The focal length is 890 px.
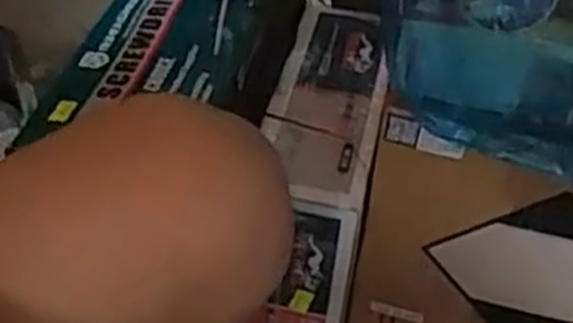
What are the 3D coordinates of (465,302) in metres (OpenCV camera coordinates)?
(0.116, 0.092, 0.582)

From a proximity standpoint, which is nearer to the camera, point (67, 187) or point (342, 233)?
point (67, 187)

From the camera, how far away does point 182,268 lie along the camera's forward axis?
0.38 metres

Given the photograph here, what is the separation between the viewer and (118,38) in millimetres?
611

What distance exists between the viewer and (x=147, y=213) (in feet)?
1.24

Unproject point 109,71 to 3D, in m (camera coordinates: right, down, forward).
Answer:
(-0.118, -0.060, 0.586)

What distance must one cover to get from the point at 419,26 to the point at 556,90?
79mm

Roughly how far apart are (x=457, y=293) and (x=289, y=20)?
0.25 metres

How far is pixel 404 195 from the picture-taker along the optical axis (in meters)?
0.54

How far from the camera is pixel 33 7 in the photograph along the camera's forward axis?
1437 mm

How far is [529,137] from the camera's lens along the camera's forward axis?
0.49m

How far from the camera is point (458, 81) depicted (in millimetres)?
488

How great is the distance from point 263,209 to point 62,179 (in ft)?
0.29

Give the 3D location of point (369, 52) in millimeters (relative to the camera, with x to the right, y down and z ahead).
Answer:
(59, -78, 649)

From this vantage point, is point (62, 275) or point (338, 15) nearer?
point (62, 275)

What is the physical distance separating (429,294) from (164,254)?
25.9 centimetres

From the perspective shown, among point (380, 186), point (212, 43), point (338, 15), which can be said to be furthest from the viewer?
point (338, 15)

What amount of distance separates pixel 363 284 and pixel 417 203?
8.6cm

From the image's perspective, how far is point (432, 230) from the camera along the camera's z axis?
55.0cm

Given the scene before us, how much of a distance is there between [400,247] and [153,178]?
23.2 centimetres

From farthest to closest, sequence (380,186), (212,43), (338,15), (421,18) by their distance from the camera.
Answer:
(338,15) > (212,43) > (380,186) > (421,18)

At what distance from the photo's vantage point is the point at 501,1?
455mm

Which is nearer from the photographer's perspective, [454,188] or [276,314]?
[454,188]
